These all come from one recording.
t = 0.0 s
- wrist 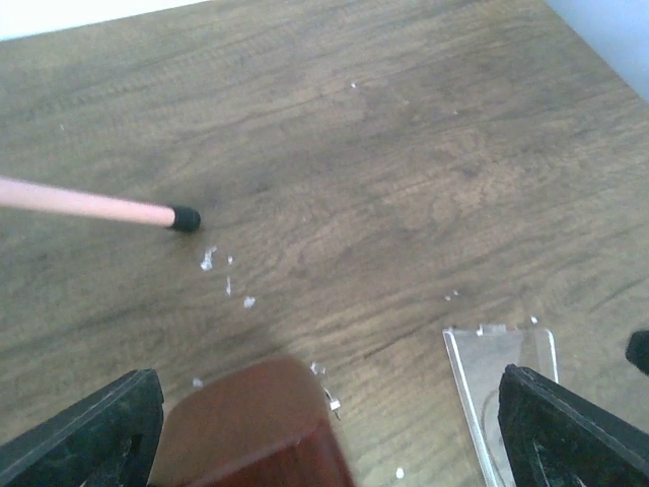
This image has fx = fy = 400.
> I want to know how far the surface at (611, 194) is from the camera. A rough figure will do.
373 mm.
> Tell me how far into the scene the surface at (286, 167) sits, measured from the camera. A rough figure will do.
342 mm.
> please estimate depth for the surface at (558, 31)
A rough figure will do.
469 mm.
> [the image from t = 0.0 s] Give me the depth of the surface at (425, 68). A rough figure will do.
415 mm.
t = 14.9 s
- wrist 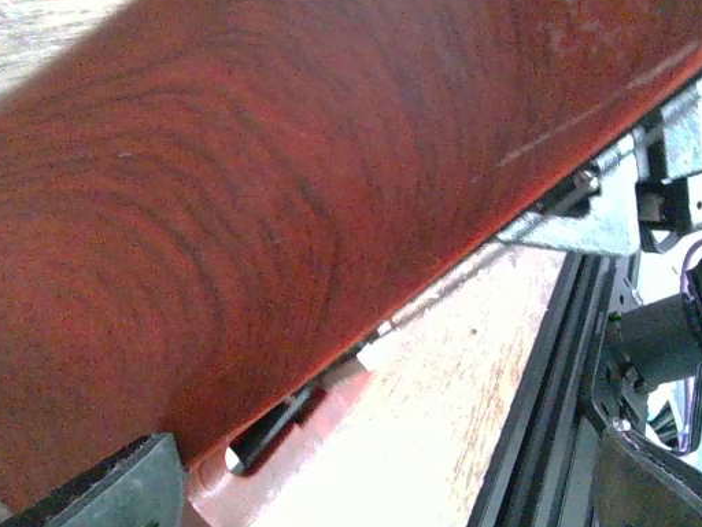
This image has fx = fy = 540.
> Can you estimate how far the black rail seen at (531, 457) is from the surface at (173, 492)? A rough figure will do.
253 mm.
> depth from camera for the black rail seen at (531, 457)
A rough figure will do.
296 mm.
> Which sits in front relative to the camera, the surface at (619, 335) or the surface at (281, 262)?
The surface at (281, 262).
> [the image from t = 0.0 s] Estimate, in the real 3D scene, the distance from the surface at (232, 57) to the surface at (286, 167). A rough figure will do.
141 mm.
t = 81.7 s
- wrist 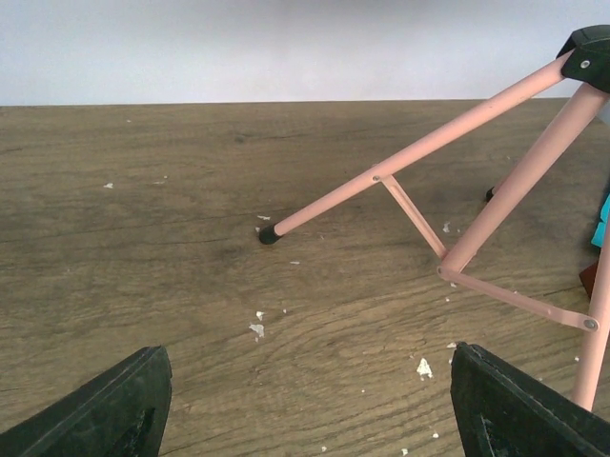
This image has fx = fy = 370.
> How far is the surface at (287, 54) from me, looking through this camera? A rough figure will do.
544 mm.
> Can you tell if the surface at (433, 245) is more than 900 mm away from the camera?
No.
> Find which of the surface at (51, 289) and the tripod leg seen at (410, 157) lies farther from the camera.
The surface at (51, 289).
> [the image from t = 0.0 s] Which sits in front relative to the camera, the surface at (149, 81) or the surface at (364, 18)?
The surface at (149, 81).
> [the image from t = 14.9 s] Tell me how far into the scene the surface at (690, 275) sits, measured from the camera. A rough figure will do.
381 mm.
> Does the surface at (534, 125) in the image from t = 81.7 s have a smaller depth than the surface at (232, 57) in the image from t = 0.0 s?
No.
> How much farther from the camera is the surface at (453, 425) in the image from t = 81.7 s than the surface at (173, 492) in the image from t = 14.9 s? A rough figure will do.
236 mm.
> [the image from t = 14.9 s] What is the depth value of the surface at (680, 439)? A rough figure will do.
417 mm.
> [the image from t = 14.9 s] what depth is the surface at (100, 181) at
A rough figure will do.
97 mm.
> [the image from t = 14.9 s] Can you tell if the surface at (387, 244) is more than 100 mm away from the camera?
No.
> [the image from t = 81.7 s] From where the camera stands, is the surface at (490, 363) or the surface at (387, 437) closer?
The surface at (490, 363).
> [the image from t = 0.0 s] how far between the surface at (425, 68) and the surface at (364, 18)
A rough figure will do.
93 mm.
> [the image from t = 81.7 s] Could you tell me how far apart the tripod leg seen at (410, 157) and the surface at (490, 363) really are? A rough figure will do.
233 mm.
